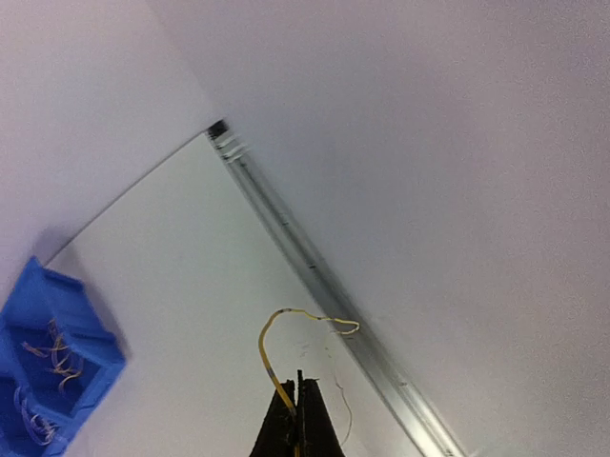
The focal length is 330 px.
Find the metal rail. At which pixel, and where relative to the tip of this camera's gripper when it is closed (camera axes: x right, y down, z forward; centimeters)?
[315,270], offset (2.3, 0.4, 34.6)

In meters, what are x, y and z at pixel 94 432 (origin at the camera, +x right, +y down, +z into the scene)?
(-0.347, 0.347, 0.408)

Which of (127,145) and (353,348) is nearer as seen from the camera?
(353,348)

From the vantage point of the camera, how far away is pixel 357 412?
1.165ft

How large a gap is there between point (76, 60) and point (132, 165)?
23.3cm

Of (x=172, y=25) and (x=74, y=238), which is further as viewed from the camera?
(x=74, y=238)

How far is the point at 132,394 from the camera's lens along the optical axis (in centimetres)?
42.2

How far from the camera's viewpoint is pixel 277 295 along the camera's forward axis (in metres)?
0.433

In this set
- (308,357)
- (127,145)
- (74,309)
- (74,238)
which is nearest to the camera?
(308,357)

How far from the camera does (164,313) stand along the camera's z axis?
46.0cm

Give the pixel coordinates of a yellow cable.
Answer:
(270,370)

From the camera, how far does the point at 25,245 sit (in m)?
0.497

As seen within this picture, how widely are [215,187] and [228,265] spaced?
136 mm

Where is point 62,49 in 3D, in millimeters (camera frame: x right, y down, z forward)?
(-314, -240, 311)

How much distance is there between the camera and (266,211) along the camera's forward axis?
48.5cm

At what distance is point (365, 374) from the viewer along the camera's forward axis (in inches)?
14.66

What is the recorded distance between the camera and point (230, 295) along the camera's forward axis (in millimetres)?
447

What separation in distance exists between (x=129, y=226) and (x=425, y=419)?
1.829 feet

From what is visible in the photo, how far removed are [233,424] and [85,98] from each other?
51.0 cm
